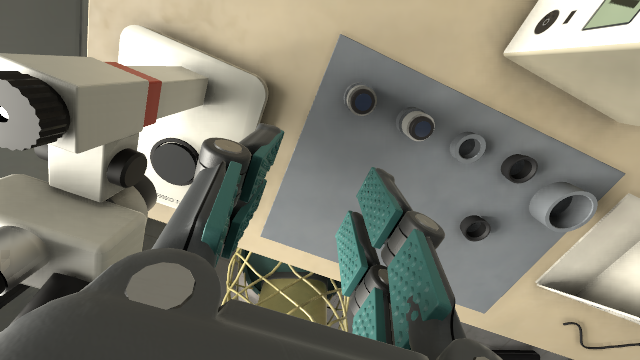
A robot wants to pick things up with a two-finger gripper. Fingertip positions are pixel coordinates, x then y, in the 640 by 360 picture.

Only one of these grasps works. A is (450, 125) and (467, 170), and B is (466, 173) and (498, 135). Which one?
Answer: A

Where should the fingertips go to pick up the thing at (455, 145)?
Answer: [[450, 165], [480, 125]]

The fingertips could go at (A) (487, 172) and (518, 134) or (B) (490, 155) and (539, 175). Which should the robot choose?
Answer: B

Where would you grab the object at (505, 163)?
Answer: [[500, 184], [530, 147]]

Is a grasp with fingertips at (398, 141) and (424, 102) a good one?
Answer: Yes

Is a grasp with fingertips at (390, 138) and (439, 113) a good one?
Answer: Yes

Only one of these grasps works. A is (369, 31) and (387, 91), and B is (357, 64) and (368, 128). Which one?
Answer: B

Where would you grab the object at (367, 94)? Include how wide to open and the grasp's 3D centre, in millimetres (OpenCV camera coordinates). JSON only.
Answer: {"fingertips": [[345, 117], [373, 79]], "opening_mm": 54, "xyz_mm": [47, -97, 300]}

